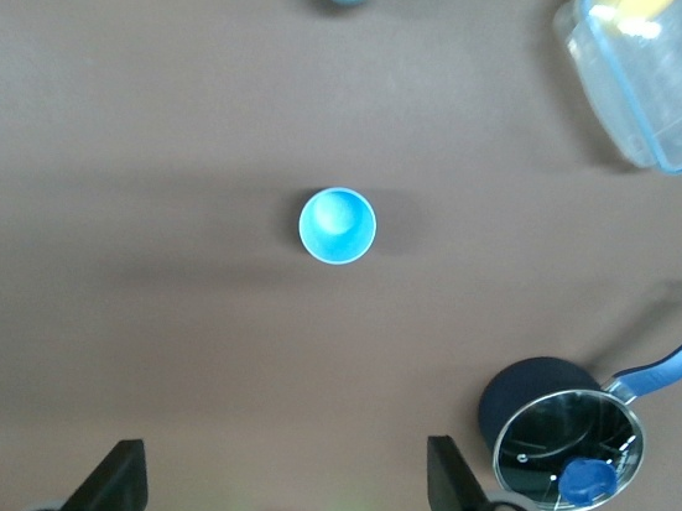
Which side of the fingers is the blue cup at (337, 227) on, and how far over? Right: 3.5 centimeters.
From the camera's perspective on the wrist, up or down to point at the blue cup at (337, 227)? Up.
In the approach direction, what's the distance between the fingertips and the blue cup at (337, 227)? 40.1 centimeters.
